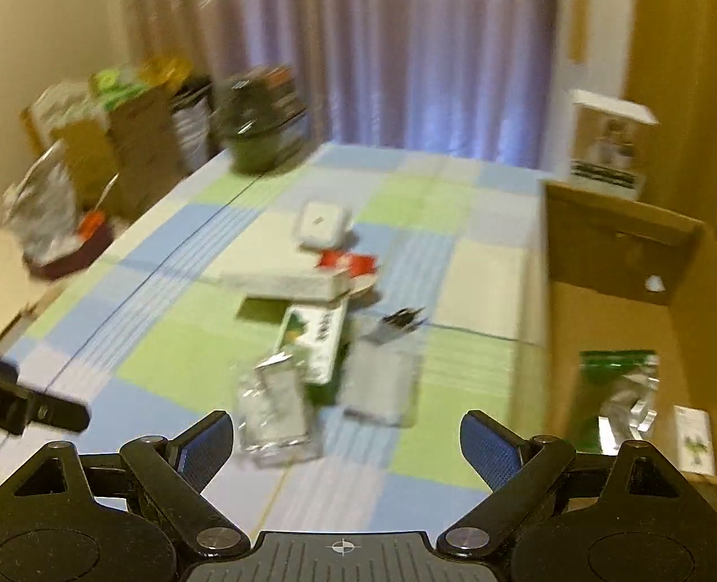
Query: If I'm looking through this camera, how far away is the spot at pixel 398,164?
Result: Around 74.7 centimetres.
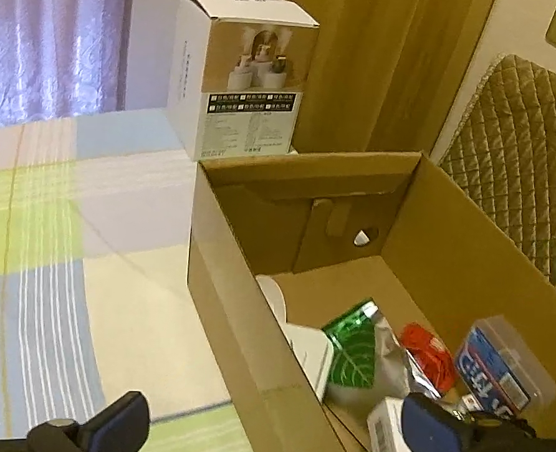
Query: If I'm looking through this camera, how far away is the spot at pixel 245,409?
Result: Around 29.6 centimetres.
